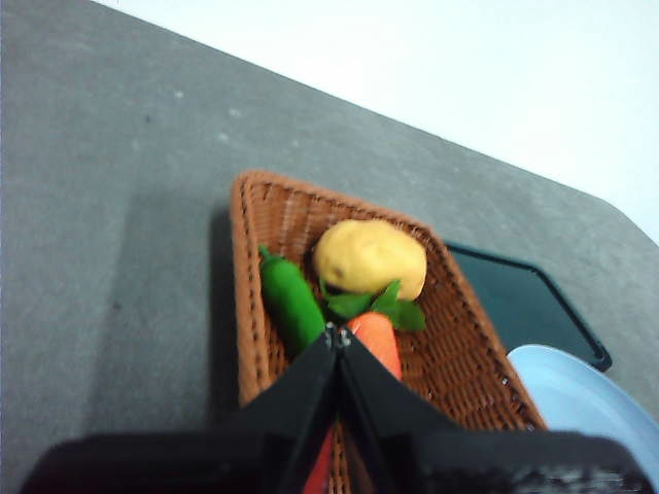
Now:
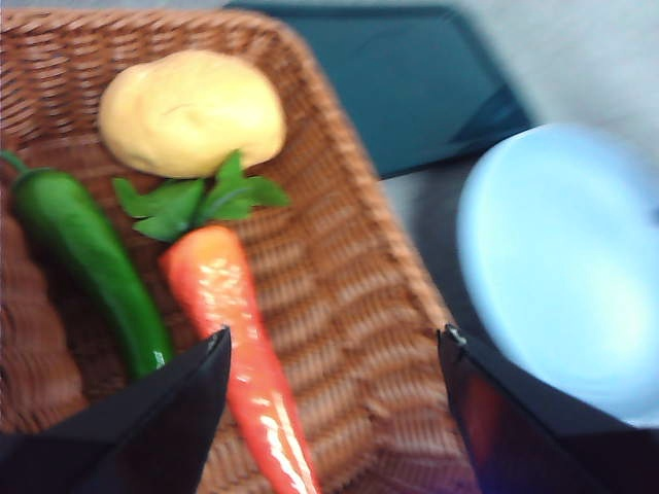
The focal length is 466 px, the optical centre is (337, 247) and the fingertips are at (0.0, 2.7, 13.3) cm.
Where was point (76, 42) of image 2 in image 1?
[314, 204]
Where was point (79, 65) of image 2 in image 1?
[309, 217]
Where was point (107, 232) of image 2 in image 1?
[314, 300]
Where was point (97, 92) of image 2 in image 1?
[310, 235]
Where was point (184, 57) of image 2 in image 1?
[377, 222]
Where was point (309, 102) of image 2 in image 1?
[445, 270]
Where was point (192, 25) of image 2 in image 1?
[377, 213]
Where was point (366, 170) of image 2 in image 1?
[485, 317]
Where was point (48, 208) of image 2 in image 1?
[281, 280]
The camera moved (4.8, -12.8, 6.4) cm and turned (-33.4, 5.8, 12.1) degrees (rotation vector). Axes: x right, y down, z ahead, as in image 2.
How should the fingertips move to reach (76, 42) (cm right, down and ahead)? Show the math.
Same point in image 1: (314, 204)
Lens distortion: small
With the camera's turn undone = (314, 204) rotated by (33.4, -5.8, -12.1) degrees = (206, -112)
Disparity in y = -112 - 42 = -154 px
Pixels from centre = -112 - 247 = -359 px
Depth = (focal length * move down - pixels from centre * move ahead) / disparity = (466 * (-12.8) - (-359) * 6.4) / (-154) = (-5964.8 - (-2297.6)) / (-154) = -3667.2 / (-154) = 23.8 cm
Right of the camera = (x - centre x) * depth / focal length = (76 - 337) * 23.8 / 466 = -13.3 cm
Down from the camera = (y - centre y) * depth / focal length = (42 - 247) * 23.8 / 466 = -10.5 cm
From the fingertips = (right, down, depth) - fingertips = (-13.3, -10.5, 23.8) - (0.0, 2.7, 13.3) = (-13.3, -13.2, 10.5) cm
Between the fingers? no
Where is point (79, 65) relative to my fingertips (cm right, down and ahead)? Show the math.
Same point in image 1: (309, 217)
Lens distortion: small
With the camera's turn undone = (309, 217) rotated by (33.4, -5.8, -12.1) degrees = (206, -90)
Disparity in y = -90 - 65 = -155 px
Pixels from centre = -90 - 247 = -337 px
Depth = (focal length * move down - pixels from centre * move ahead) / disparity = (466 * (-12.8) - (-337) * 6.4) / (-155) = (-5964.8 - (-2156.8)) / (-155) = -3808 / (-155) = 24.6 cm
Right of the camera: about -13.5 cm
Down from the camera: about -9.5 cm
From the fingertips = (right, down, depth) - fingertips = (-13.5, -9.5, 24.6) - (0.0, 2.7, 13.3) = (-13.5, -12.2, 11.3) cm
Between the fingers? no
